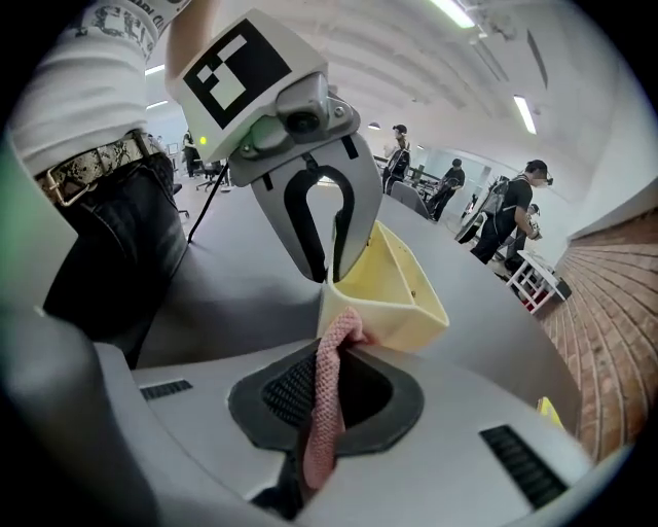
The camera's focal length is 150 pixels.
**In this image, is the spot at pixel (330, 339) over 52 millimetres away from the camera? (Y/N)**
Y.

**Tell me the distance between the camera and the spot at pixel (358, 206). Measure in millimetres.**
~109 millimetres.

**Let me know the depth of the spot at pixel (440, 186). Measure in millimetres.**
~2433 millimetres.

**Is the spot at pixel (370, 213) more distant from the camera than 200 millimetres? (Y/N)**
N.

